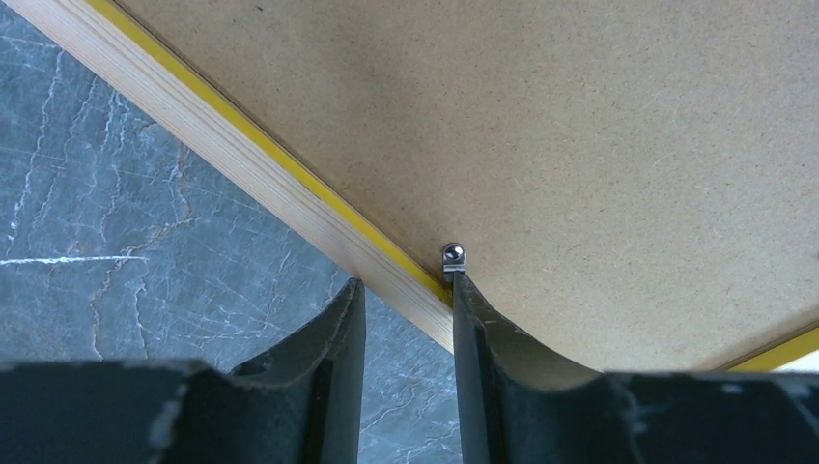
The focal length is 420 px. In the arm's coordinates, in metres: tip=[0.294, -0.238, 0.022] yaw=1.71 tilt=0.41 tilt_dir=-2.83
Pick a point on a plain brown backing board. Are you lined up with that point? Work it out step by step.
Plain brown backing board: pixel (581, 135)
Where the gripper would land: (411, 280)
Gap right in the image ≈ 0.053 m
Gap up in the image ≈ 0.052 m
Image right, in the arm's axes = (cos(yaw), sin(yaw)) = (cos(1.71), sin(1.71)) = (-0.139, 0.990)
Image up, in the arm's axes = (-sin(yaw), cos(yaw)) = (-0.990, -0.139)
Move = gap right * image right + gap up * image up = 0.053 * (-0.139, 0.990) + 0.052 * (-0.990, -0.139) = (-0.059, 0.045) m
New position = tip + move = (0.294, -0.238) + (-0.059, 0.045) = (0.235, -0.193) m
Length of the move = sqrt((-0.059)^2 + 0.045^2) = 0.074 m
Lined up (within 0.02 m)? 0.074 >= 0.02, so no
